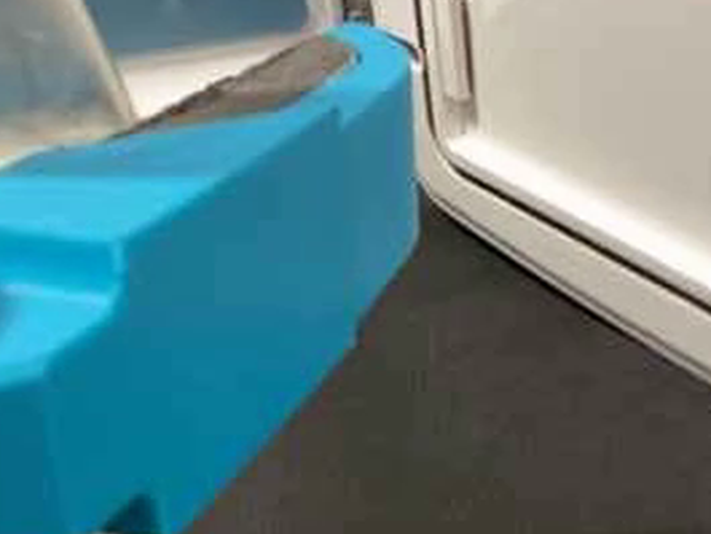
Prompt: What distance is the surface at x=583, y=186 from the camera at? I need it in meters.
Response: 0.322

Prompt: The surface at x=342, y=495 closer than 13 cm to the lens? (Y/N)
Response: N

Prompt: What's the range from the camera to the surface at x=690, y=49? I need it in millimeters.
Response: 265

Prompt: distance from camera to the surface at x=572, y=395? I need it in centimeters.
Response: 31.3

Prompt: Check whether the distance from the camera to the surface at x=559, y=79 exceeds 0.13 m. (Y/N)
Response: Y

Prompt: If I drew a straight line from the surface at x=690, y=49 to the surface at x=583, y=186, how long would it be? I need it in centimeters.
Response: 6.5

